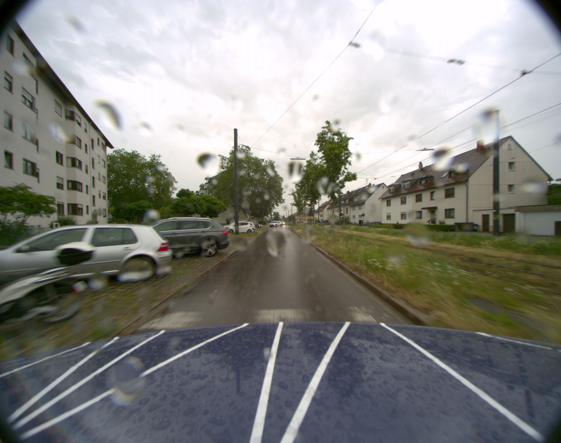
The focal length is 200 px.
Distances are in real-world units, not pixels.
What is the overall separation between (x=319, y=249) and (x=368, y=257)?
3.99m

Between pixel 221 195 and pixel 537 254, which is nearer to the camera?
pixel 537 254

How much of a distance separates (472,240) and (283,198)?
43316 mm

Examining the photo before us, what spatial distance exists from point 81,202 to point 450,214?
1890 inches

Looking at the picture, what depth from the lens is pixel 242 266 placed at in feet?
24.2

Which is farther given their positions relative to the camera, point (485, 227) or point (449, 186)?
point (449, 186)

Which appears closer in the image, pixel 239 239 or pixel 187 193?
pixel 239 239

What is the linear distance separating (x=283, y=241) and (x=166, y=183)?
48.2 m

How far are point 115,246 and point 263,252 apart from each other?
6.43 meters

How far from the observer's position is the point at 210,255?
9457 millimetres

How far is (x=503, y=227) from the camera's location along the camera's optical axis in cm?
2114

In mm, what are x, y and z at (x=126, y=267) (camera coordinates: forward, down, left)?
(4884, 1072, 3836)

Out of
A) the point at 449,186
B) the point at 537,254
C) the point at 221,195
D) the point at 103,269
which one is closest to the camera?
the point at 103,269

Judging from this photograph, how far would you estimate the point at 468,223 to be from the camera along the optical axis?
23.4m

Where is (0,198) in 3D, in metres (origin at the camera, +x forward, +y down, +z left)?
(10.31, -1.33, 14.73)

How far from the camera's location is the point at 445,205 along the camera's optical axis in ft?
89.9

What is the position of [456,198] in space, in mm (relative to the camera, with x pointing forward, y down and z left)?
(25709, -3338, -22848)

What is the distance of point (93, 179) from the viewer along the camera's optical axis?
2903cm

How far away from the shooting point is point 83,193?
25114mm

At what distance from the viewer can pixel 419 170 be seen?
38004 millimetres

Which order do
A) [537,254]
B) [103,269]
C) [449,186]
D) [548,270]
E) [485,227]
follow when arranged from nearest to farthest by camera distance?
[103,269], [548,270], [537,254], [485,227], [449,186]

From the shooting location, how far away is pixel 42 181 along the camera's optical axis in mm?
18733

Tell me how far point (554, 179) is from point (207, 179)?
6772 cm
